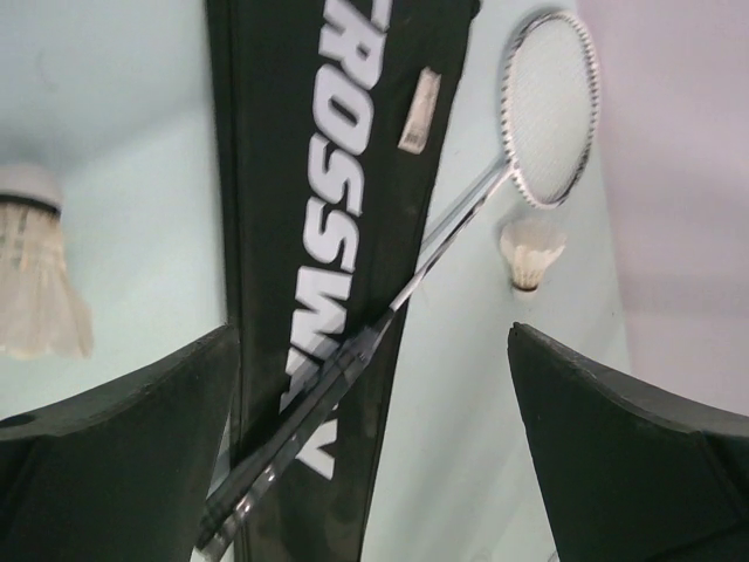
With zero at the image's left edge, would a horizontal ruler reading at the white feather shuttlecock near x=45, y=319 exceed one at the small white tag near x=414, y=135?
no

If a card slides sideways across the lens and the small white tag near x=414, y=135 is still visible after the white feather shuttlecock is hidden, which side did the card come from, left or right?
left

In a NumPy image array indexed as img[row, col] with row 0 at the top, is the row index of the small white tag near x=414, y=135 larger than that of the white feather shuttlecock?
no

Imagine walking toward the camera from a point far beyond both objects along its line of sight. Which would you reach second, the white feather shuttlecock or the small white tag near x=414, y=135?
the white feather shuttlecock

